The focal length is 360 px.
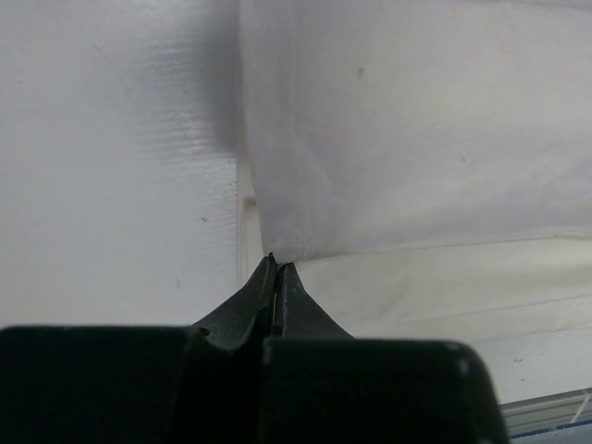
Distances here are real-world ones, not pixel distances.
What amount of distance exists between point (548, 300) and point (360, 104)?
0.229 metres

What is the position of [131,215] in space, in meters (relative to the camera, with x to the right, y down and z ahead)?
(-0.088, -0.005, 0.195)

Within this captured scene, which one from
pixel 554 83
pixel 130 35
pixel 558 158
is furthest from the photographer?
pixel 558 158

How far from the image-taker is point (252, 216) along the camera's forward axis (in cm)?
20.4

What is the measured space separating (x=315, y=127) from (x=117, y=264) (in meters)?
0.140

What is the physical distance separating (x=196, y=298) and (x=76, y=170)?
0.344 feet

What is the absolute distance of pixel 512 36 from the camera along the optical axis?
163 millimetres

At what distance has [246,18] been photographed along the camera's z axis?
0.147 meters

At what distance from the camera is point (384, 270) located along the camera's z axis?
238mm

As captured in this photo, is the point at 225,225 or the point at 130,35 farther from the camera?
the point at 225,225

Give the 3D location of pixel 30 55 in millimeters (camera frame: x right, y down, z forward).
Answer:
(-108, -69, 146)

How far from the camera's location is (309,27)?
151 mm

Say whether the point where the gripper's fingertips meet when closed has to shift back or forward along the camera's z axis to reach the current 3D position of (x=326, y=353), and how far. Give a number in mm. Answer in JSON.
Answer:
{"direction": "back", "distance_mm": 117}

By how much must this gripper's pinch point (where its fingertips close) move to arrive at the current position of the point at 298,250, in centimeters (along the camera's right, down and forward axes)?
(0.8, -0.3, 5.8)

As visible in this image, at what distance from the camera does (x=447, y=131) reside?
0.185 m

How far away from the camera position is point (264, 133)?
0.572 ft

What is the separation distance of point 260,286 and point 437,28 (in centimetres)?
13.6

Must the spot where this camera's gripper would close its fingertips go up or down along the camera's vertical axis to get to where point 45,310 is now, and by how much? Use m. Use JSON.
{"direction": "down", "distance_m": 0.037}

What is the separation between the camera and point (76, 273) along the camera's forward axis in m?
0.213

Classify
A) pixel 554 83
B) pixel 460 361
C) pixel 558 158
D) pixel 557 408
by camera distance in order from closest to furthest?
pixel 460 361
pixel 554 83
pixel 558 158
pixel 557 408

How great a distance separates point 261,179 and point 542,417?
1.495 ft

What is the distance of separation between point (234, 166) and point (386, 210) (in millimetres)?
87

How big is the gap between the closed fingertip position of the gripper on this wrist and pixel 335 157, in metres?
0.068

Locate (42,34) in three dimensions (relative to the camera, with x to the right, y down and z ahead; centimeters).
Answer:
(-10.0, -7.5, 14.2)

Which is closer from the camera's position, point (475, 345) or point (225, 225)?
point (225, 225)

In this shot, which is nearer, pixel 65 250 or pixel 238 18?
pixel 238 18

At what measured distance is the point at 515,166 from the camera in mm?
201
